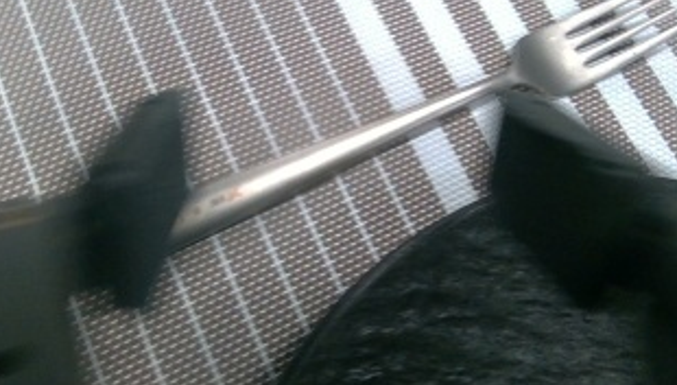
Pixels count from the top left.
So how far away from us is the silver fork at 361,143 in this picture?

13.8 centimetres

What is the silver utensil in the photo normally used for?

It is normally used for picking up and eating food.

How far does the camera sit from point 531,68?

15.3 centimetres

What's the distance to point 298,114 from the camera position?

13.7 centimetres

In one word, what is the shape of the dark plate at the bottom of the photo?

Round

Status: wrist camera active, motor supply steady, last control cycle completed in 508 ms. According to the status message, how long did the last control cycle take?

It took 508 ms.

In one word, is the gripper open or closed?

Open

Measure the silver fork at 361,143 to the brown-and-white striped placemat at 68,3, straight line.

9.5 centimetres

